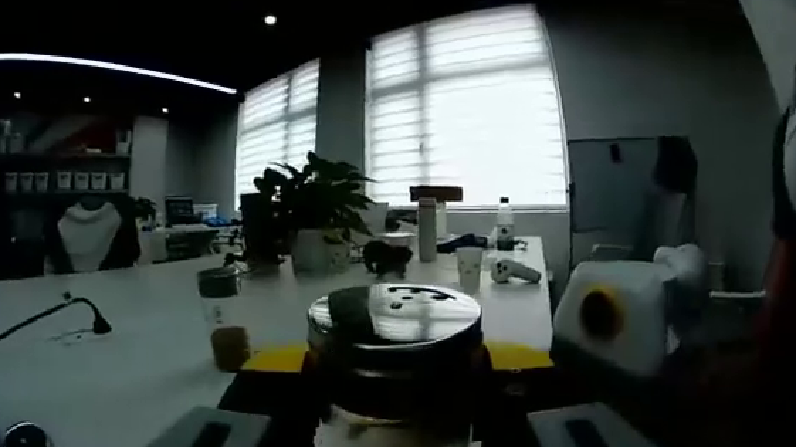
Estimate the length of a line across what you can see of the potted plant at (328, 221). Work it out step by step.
Physical size ≈ 31.7 cm
Edges: (304, 167), (347, 261)
Apparent size = sqrt((347 - 304)^2 + (261 - 167)^2) = 103 px
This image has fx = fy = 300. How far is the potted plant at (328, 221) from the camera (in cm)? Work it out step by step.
Distance = focal length * physical size / apparent size = 300 * 31.7 / 103 = 92.3 cm
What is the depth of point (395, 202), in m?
2.588
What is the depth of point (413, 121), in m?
2.490
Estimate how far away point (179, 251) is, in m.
3.138
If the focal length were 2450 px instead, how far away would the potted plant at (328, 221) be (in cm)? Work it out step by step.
Distance = focal length * physical size / apparent size = 2450 * 31.7 / 103 = 754.0 cm
